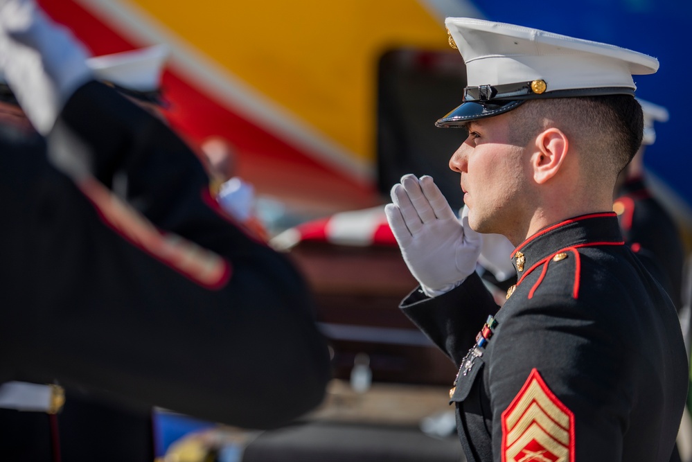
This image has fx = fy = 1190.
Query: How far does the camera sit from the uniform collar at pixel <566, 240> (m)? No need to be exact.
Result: 1.6
